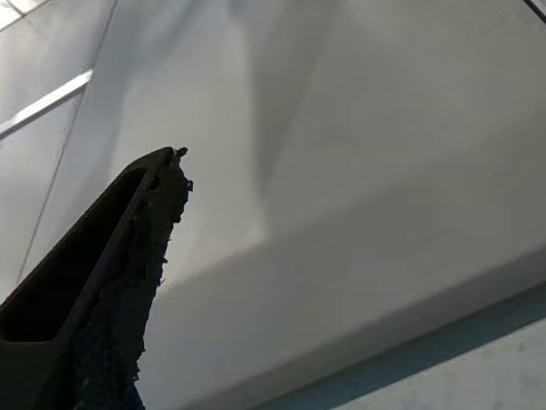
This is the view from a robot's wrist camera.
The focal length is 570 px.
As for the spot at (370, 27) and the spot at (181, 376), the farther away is the spot at (370, 27).
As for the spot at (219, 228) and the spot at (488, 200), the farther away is the spot at (219, 228).
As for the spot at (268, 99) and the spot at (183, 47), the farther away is the spot at (183, 47).
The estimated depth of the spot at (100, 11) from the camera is 62.4 cm.
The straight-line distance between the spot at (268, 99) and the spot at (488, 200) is 16.3 cm.
